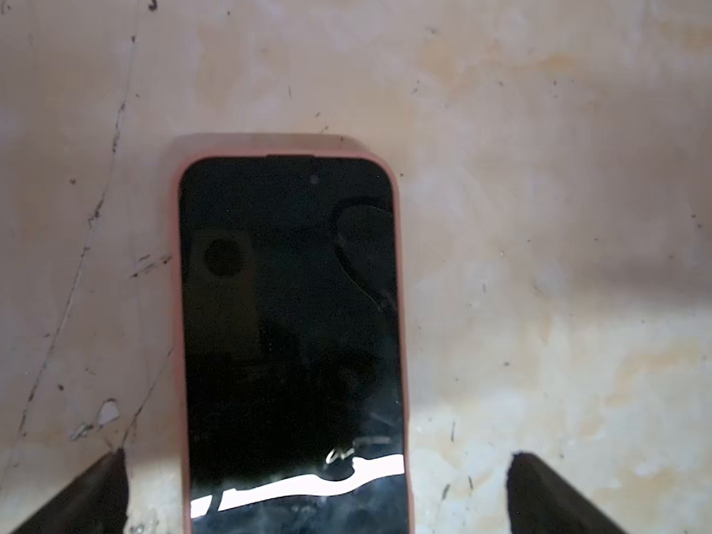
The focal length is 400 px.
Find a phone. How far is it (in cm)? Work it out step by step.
Pixel: (289, 330)
Edges: (180, 378), (406, 366)
Size in pixels = √((406 − 180)² + (378 − 366)²) = 226 px
Real size ≈ 7.6 cm
Depth = focal length × real size / size in pixels = 400 × 7.6 / 226 = 13.5 cm
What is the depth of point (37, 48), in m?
0.120
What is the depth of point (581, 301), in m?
0.168
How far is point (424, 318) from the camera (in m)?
0.150
